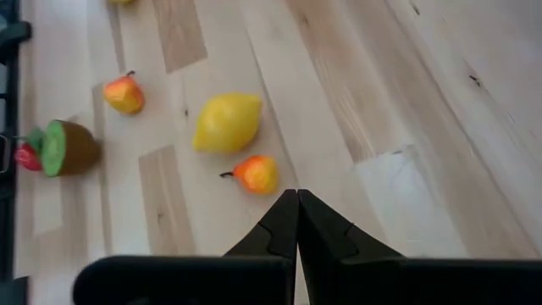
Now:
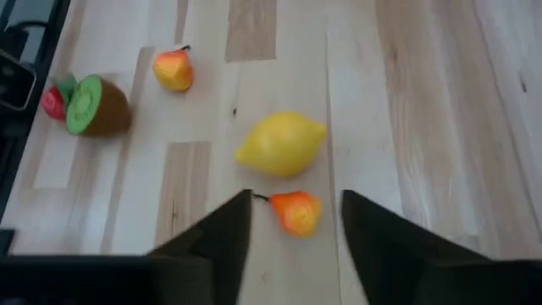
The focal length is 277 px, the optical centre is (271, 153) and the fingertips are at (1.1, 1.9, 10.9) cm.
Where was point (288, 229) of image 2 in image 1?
[253, 189]
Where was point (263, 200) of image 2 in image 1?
[230, 176]
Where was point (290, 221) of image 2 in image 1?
[251, 182]
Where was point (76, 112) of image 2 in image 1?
[49, 156]
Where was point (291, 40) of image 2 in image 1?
[217, 36]
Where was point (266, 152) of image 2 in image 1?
[213, 132]
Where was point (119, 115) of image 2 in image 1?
[88, 149]
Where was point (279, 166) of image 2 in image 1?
[229, 140]
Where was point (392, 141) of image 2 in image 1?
[322, 89]
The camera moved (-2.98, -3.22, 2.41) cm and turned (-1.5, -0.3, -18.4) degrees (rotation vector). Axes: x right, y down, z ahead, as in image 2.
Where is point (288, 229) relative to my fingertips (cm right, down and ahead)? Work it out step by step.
Match in image 1: (253, 189)
Lens distortion: small
Corrected for the turn = (253, 189) rotated by (1.5, 0.3, 18.4) degrees = (245, 175)
Disparity in y = 175 − 229 = -54 px
Pixels from centre = 175 − 153 = 22 px
Depth = (focal length × move down − pixels from centre × move ahead) ÷ disparity = (277 × (-3.22) − 22 × 2.41) ÷ (-54) = (-891.94 − 53.02) ÷ (-54) = -944.96 ÷ (-54) = 17.5 cm
Right of the camera = (x − centre x) × depth ÷ focal length = (288 − 271) × 17.5 ÷ 277 = 1.1 cm
Down from the camera = (y − centre y) × depth ÷ focal length = (229 − 153) × 17.5 ÷ 277 = 4.8 cm
Offset = (right, down, depth) − fingertips = (1.1, 4.8, 17.5) − (1.1, 1.9, 10.9) = (0.0, 2.9, 6.6) cm
Would closing now pinch that exact spot? no
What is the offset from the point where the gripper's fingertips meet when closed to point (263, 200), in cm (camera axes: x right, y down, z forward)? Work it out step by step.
Match in image 1: (230, 176)
Lens distortion: small
Corrected for the turn = (230, 176) rotated by (1.5, 0.3, 18.4) degrees = (228, 155)
Disparity in y = 155 − 200 = -45 px
Pixels from centre = 155 − 153 = 2 px
Depth = (focal length × move down − pixels from centre × move ahead) ÷ disparity = (277 × (-3.22) − 2 × 2.41) ÷ (-45) = (-891.94 − 4.82) ÷ (-45) = -896.76 ÷ (-45) = 19.9 cm
Right of the camera = (x − centre x) × depth ÷ focal length = (263 − 271) × 19.9 ÷ 277 = -0.6 cm
Down from the camera = (y − centre y) × depth ÷ focal length = (200 − 153) × 19.9 ÷ 277 = 3.4 cm
Offset = (right, down, depth) − fingertips = (-0.6, 3.4, 19.9) − (1.1, 1.9, 10.9) = (-1.7, 1.5, 9.0) cm
Would closing now pinch that exact spot? no
